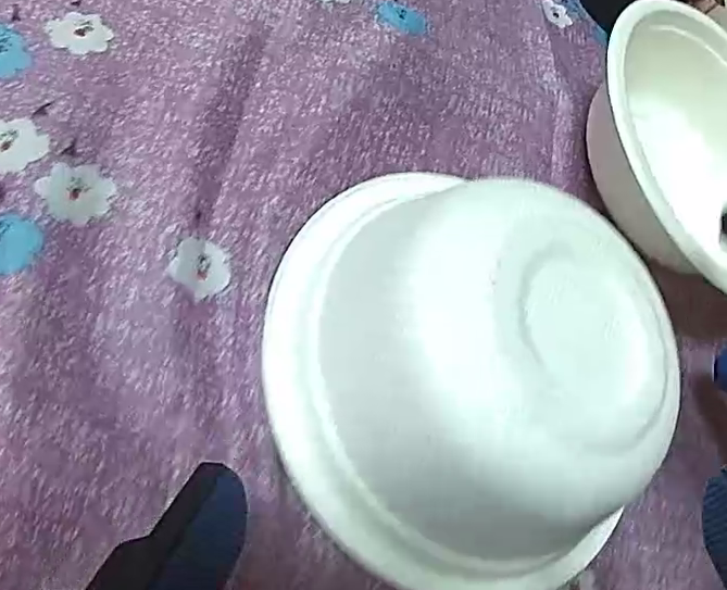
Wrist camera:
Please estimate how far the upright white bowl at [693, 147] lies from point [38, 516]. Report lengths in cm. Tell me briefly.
Roughly 29.0 cm in a straight line.
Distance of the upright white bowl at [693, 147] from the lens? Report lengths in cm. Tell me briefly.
Roughly 27.4 cm from the viewpoint.
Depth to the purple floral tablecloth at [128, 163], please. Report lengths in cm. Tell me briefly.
Looks like 16.5 cm.
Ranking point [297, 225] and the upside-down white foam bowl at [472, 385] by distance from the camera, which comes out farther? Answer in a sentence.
Point [297, 225], it's more distant.
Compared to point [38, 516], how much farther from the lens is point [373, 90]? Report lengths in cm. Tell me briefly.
by 8.9 cm
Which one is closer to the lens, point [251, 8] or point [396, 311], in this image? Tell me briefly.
Point [396, 311], I think.
